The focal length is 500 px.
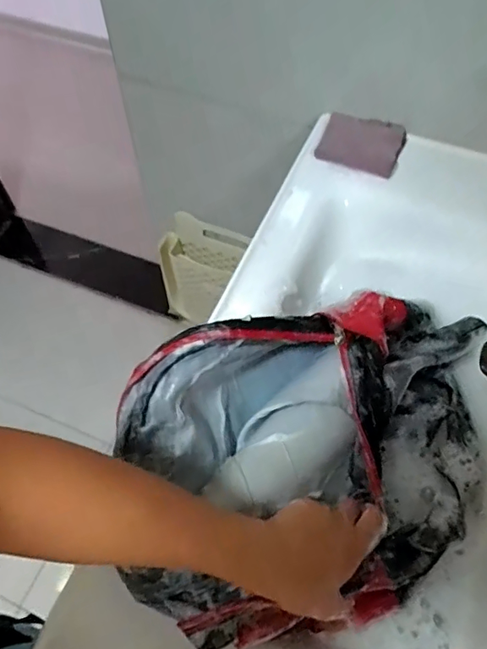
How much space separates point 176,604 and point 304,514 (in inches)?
4.80

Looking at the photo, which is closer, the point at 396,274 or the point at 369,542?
the point at 369,542

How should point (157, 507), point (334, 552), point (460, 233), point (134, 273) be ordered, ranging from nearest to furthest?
point (157, 507) < point (334, 552) < point (460, 233) < point (134, 273)

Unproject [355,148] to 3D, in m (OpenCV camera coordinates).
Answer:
(0.161, -0.253, 0.712)

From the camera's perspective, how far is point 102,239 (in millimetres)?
1588

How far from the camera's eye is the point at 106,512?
30.9 centimetres

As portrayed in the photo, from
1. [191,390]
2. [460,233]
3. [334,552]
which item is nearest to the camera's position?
[334,552]

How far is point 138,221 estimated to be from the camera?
1.514 metres

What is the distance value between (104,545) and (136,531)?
21 mm

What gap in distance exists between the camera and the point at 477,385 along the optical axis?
0.576 m

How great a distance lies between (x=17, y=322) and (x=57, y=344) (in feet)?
0.513

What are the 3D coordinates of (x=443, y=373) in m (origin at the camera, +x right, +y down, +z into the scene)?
(0.242, 0.059, 0.599)

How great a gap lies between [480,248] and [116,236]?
3.851ft

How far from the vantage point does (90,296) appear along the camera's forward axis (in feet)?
5.185

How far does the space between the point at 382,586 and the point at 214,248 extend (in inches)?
33.90

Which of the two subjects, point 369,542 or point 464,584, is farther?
point 464,584

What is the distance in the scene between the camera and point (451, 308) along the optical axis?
2.161 feet

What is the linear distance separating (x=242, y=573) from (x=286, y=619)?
6.7cm

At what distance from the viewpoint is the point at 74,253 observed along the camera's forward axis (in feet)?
5.435

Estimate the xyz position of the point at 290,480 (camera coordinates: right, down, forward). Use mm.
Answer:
(45, 148, 470)

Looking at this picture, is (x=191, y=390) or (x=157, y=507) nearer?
(x=157, y=507)

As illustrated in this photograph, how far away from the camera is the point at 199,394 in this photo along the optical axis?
47.0cm

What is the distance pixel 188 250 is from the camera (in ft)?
4.022
